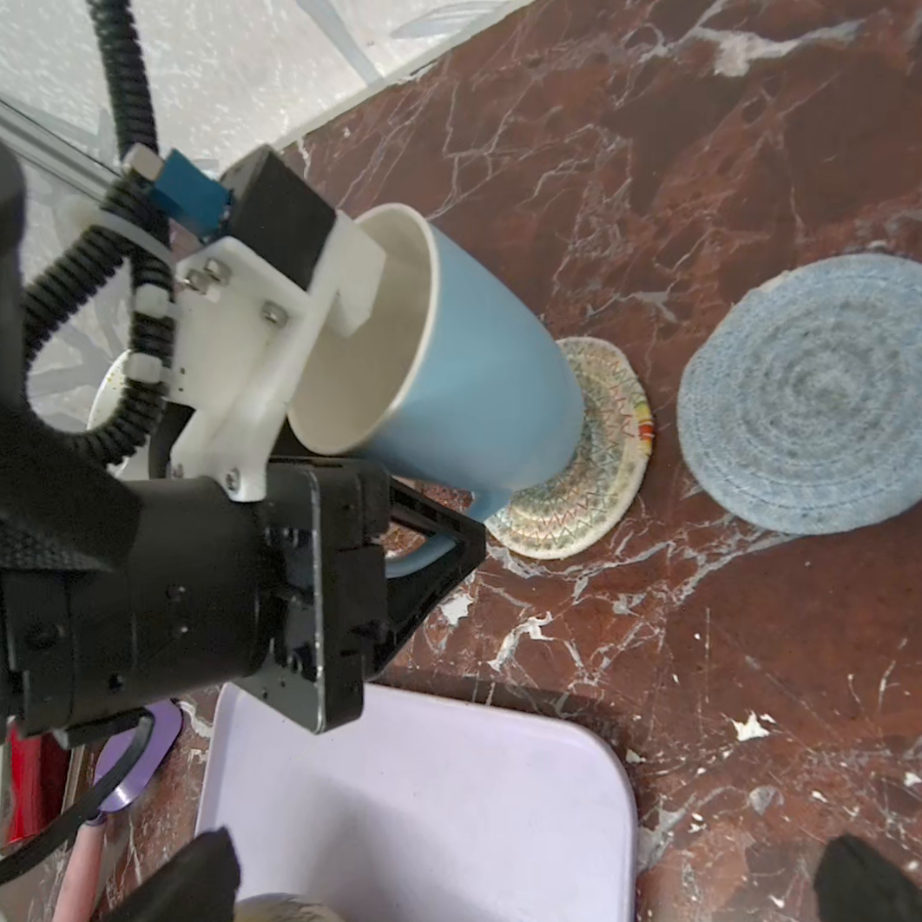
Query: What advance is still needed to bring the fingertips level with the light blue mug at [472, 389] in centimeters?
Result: 13 centimeters
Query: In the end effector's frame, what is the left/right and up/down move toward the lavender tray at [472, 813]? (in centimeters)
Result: Left by 2 centimeters, down by 16 centimeters
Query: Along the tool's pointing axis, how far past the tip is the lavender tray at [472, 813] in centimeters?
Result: 13 centimeters
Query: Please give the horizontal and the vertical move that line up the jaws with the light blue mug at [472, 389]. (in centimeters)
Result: Left by 1 centimeter / up by 4 centimeters
